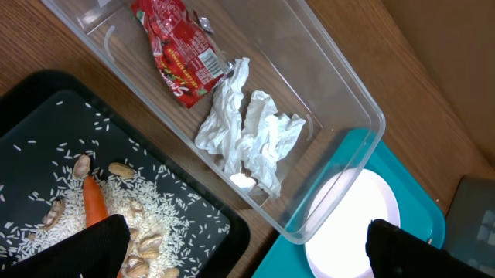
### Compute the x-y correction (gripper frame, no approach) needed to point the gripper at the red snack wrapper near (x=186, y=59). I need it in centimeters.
Move the gripper 6.9cm to the left and 3.0cm up.

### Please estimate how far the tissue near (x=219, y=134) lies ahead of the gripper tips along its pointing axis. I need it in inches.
The tissue near (x=219, y=134) is 7.8in ahead.

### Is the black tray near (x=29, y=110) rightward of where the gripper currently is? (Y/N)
N

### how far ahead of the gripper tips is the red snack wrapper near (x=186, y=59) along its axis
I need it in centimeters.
22.1cm from the fingertips.

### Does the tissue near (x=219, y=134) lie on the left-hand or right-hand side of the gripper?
It's left for the tissue near (x=219, y=134).

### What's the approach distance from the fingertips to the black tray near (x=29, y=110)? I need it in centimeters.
It's 15.9cm.

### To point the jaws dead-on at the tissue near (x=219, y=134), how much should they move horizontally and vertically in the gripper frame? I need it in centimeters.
The in-plane displacement from the gripper axis to the tissue near (x=219, y=134) amounts to 3.4cm to the left and 5.3cm down.

